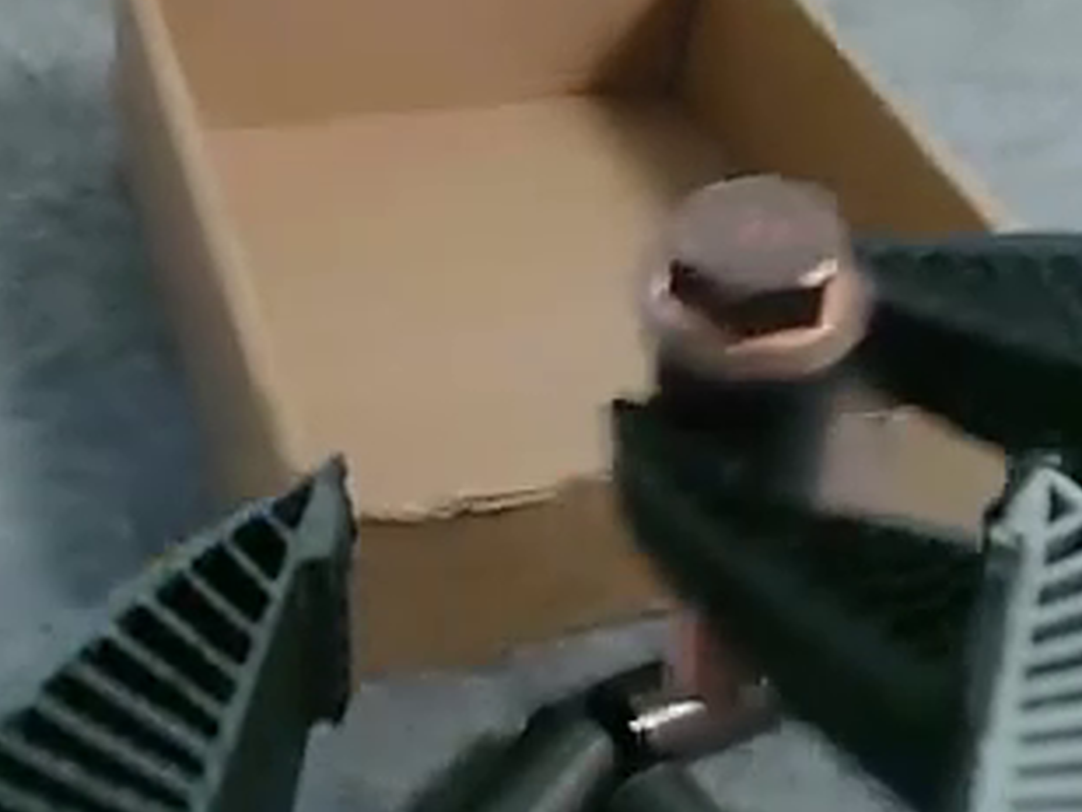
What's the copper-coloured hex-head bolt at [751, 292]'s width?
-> 0.018 m
